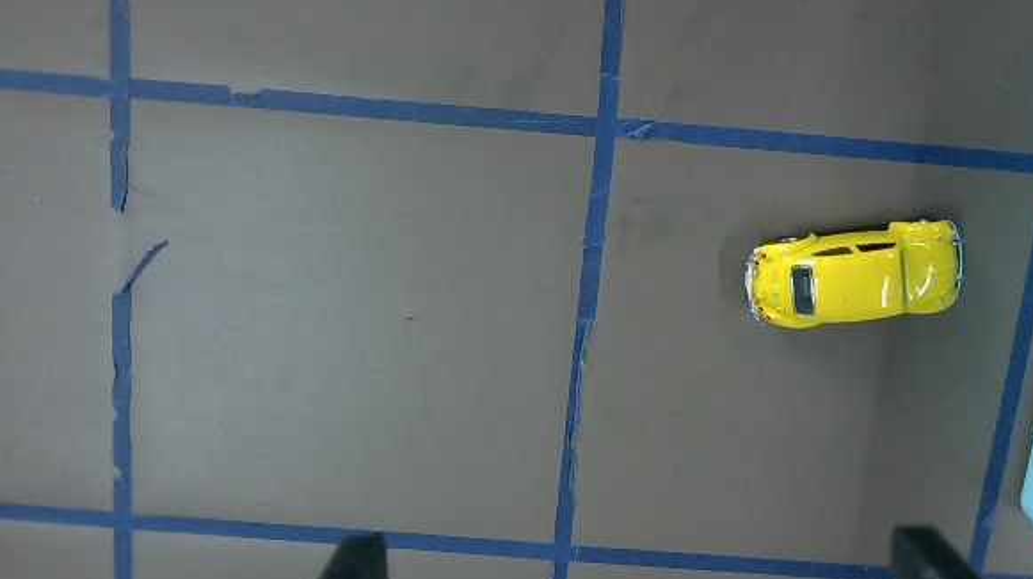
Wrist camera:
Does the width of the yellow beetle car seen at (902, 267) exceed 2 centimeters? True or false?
true
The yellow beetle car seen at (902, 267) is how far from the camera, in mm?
412 millimeters
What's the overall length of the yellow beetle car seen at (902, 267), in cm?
11.0 centimeters
